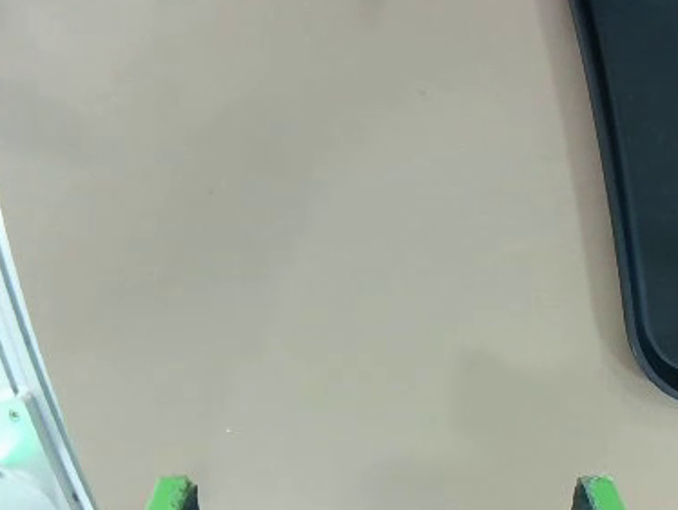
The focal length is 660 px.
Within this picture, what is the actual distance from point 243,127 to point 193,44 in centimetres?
5.1

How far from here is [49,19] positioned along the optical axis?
1.043 ft

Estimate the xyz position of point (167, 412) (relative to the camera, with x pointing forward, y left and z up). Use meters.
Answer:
(0.347, 0.095, -0.085)

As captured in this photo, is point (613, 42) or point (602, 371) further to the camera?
point (602, 371)

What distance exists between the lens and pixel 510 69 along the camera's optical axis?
31.1cm

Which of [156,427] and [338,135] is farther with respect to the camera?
[156,427]

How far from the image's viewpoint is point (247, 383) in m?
0.34

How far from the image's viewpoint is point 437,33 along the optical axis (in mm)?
310

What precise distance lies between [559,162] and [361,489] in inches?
8.07

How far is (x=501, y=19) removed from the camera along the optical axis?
307 millimetres

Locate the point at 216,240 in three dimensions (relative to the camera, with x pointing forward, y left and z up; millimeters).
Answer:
(331, 62, 8)

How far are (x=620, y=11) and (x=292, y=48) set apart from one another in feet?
0.55

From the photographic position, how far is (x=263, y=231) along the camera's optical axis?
32.9 cm

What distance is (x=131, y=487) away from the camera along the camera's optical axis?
356 millimetres

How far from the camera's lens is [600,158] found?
0.31 metres

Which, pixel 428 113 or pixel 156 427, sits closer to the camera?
pixel 428 113

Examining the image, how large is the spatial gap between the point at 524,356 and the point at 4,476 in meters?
0.43

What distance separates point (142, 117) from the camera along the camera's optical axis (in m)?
0.32

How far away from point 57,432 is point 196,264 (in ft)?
0.85

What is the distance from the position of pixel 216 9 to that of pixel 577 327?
0.811ft

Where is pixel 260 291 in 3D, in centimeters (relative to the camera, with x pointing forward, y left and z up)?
(33.4, 4.0, -1.8)
